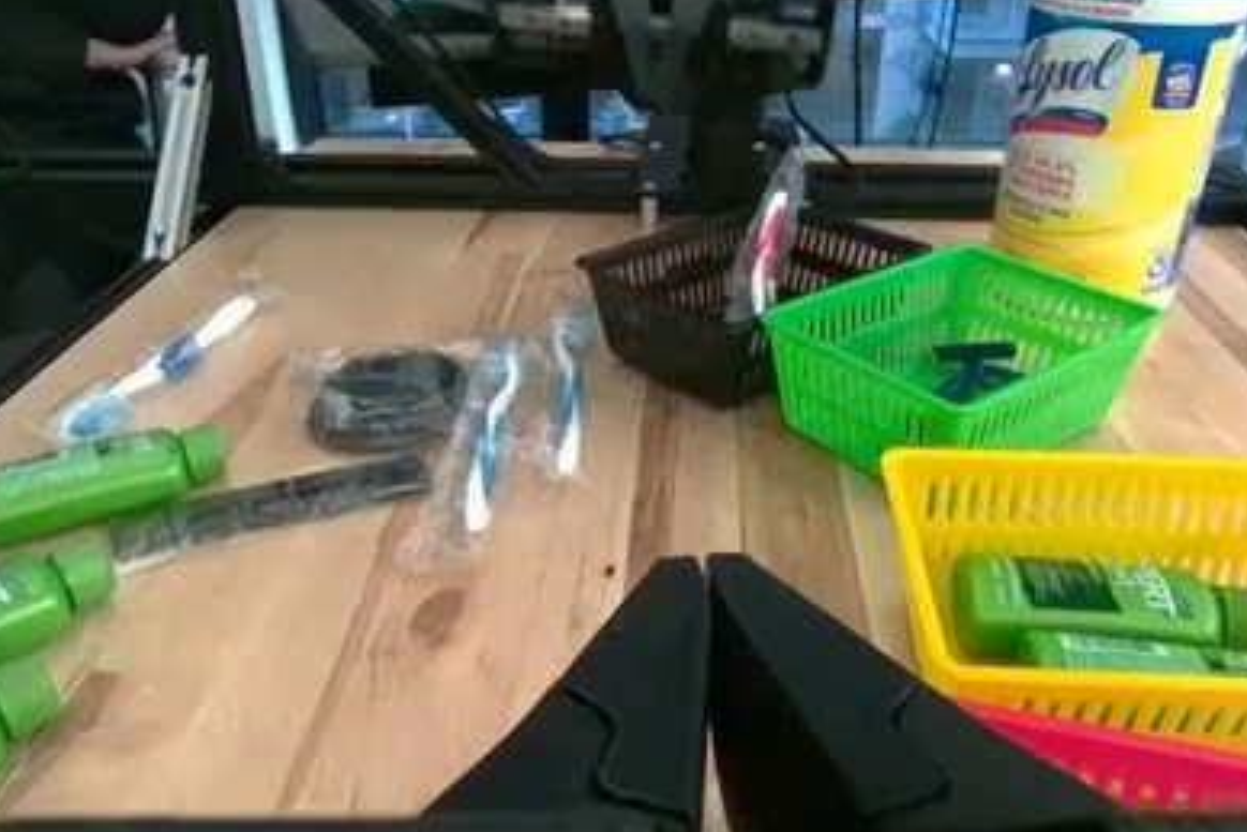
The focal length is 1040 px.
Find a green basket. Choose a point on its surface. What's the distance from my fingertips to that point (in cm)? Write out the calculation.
Where the fingertips would meet: pixel (719, 589), depth ≈ 10.9 cm
Green basket: pixel (888, 412), depth ≈ 42.2 cm
Forward = object depth - fingertip depth = 42.2 - 10.9 = 31.3 cm
Right of the fingertips ≈ 9.9 cm
Down from the fingertips ≈ -1.8 cm
Total distance = √(forward² + right² + down²) = √(31.3² + 9.9² + (-1.8)²) = 32.9 cm
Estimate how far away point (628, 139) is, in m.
0.87
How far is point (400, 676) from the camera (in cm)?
35.0
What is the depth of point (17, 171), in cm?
80.0
